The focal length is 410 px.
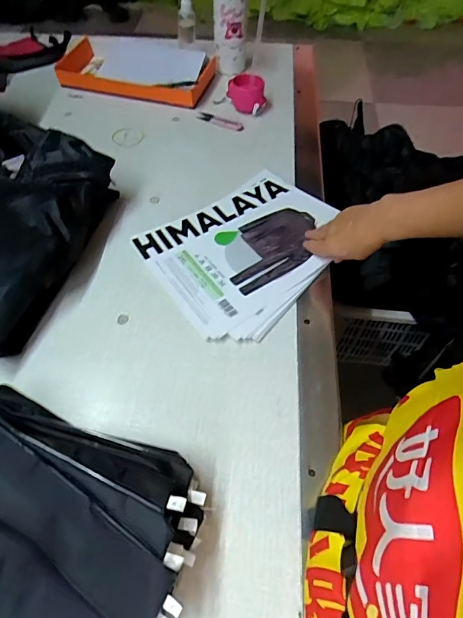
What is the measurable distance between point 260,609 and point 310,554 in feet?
0.25

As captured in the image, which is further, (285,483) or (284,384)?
(284,384)

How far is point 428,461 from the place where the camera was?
0.765ft

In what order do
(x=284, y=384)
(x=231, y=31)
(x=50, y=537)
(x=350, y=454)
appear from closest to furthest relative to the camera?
(x=50, y=537) → (x=350, y=454) → (x=284, y=384) → (x=231, y=31)

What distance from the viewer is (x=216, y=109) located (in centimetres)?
89.2

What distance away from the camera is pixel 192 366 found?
0.52 metres

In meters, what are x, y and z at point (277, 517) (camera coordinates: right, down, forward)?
(0.048, 0.216, 0.423)

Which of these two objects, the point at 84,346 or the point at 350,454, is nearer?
the point at 350,454

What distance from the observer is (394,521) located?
232 mm

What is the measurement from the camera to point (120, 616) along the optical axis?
326 mm

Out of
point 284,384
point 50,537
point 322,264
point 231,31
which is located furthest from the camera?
point 231,31

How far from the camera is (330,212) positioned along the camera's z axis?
0.67 meters

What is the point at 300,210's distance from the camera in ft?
2.23

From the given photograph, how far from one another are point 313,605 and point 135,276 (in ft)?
1.45

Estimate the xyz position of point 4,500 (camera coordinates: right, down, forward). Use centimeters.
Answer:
(-20.9, 17.6, 37.4)

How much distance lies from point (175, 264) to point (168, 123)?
386mm

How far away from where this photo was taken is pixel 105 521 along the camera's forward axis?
34.8cm

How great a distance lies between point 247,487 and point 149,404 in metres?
0.15

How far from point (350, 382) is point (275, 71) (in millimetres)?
890

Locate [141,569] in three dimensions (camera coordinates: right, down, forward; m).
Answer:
(-0.073, 0.212, 0.331)

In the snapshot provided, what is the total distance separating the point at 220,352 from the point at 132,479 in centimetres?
20.1

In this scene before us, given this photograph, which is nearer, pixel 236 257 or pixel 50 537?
pixel 50 537

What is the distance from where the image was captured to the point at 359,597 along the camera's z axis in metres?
0.24
